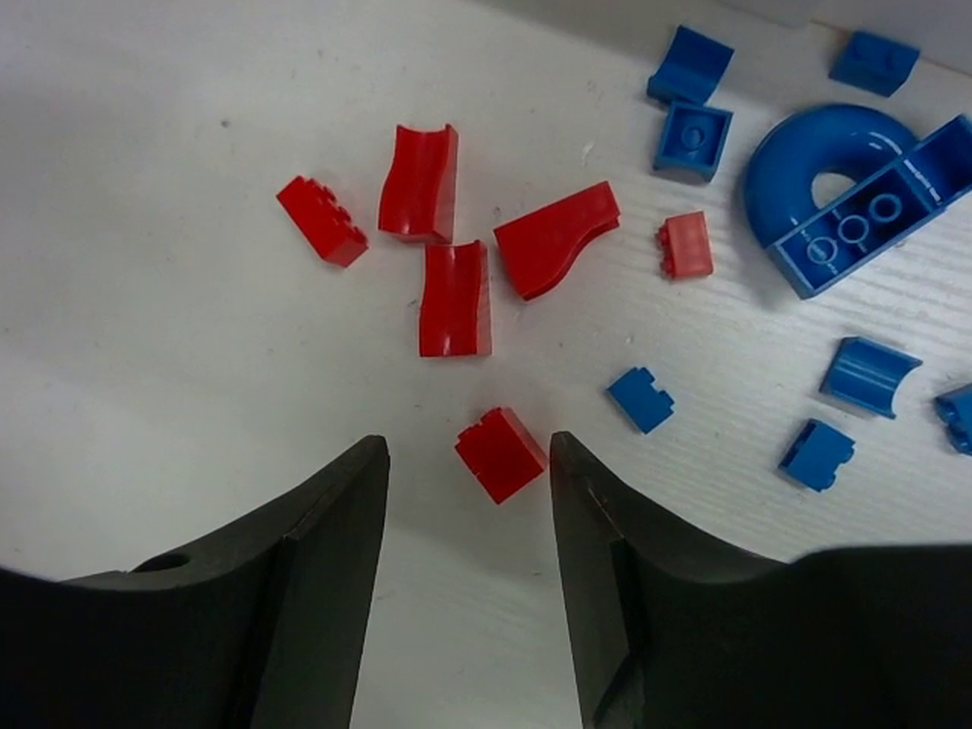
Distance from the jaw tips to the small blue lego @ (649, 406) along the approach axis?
approximately 0.013 meters
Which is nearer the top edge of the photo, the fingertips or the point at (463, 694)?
the fingertips
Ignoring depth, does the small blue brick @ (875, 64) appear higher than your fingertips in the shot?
yes
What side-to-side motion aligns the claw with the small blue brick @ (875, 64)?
right by 0.099 meters
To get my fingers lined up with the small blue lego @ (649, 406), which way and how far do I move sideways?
right by 0.048 meters
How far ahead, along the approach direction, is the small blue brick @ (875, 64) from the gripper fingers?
approximately 0.067 meters
